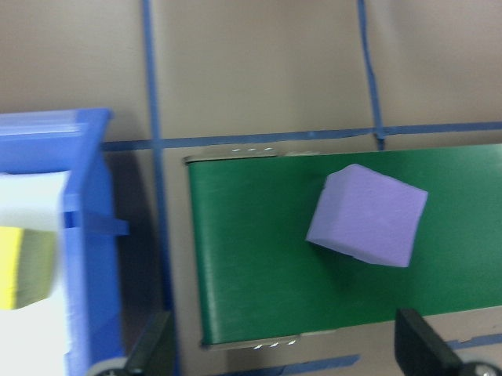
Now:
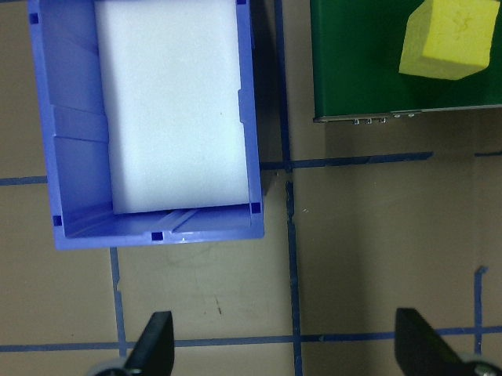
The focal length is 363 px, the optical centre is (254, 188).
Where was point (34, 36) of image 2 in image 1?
out of view
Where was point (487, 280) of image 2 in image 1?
out of view
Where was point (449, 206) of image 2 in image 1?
out of view
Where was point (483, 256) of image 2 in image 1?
out of view
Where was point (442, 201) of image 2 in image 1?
out of view
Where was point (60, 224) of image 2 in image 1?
out of view
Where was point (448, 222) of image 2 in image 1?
out of view
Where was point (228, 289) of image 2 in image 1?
out of view
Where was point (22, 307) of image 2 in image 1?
out of view
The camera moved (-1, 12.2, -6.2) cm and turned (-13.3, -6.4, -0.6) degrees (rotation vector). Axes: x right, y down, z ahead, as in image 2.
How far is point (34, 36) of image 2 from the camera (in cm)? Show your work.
Match in image 1: out of view, so can't triangulate
Depth ≈ 34.0 cm
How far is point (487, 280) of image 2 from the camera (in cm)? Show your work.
Match in image 1: out of view, so can't triangulate
Depth ≈ 47.3 cm
